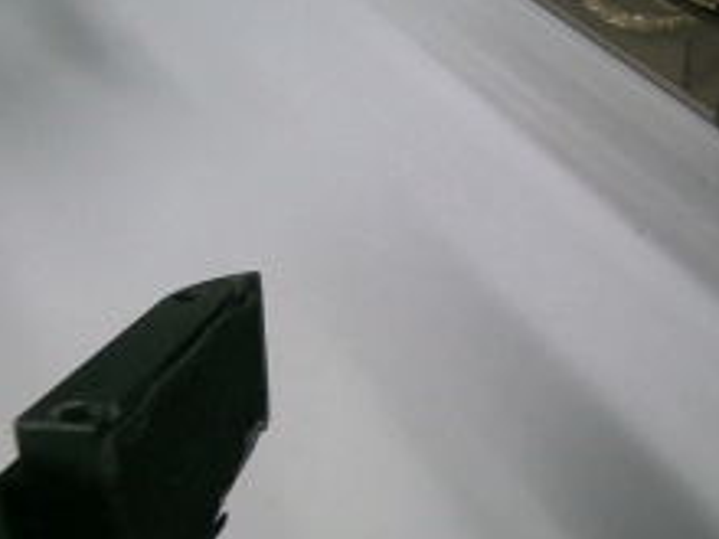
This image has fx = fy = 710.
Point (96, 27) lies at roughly 28.7 centimeters from the camera.
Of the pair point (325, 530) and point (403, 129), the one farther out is point (403, 129).
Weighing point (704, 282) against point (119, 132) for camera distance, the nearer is point (704, 282).
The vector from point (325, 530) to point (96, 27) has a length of 21.5 centimeters.
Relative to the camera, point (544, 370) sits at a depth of 16.2 centimeters.
